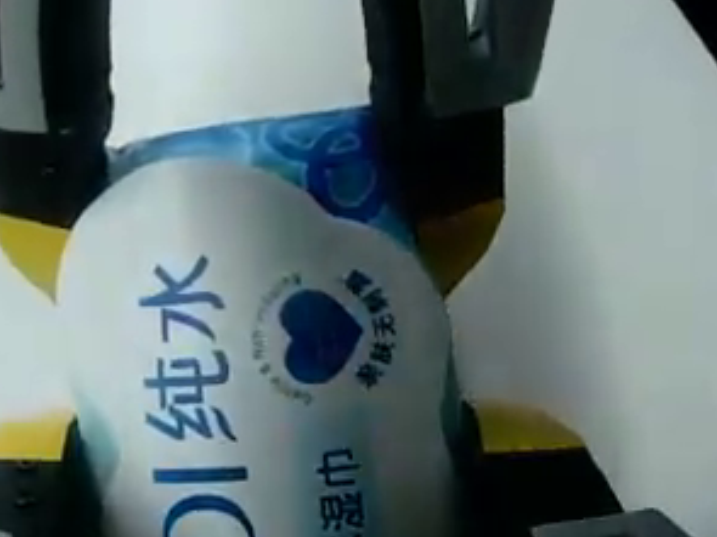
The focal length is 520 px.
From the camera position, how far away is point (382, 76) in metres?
0.088

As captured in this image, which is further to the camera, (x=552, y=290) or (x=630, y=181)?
(x=630, y=181)

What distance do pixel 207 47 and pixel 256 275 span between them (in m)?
0.184

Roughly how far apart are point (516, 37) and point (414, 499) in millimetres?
80

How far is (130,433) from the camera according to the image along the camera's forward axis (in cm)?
8.2

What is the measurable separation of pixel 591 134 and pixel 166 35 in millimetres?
219

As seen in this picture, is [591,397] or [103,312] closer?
[103,312]

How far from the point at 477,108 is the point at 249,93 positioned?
0.158 metres

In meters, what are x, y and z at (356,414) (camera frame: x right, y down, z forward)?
(0.000, 0.025, 0.085)

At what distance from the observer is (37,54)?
2.55 inches

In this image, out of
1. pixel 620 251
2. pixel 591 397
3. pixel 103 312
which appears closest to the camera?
pixel 103 312

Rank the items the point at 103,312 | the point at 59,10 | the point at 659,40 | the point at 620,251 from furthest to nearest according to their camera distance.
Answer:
the point at 659,40 > the point at 620,251 > the point at 103,312 > the point at 59,10

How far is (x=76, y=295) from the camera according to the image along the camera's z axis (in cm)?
9.0

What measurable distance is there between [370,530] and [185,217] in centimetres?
6.6

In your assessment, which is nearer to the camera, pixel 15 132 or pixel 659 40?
pixel 15 132

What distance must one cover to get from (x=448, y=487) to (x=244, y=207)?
0.065 meters

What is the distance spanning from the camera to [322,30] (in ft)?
0.774

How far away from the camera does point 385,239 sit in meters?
0.097

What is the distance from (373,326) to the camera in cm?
9.1

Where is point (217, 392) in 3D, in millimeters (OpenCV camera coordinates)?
(-23, 21, 83)

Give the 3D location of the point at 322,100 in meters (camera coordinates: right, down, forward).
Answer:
(-0.015, -0.074, 0.219)

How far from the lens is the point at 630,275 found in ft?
0.653

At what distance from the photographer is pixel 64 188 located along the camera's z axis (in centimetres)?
8.6
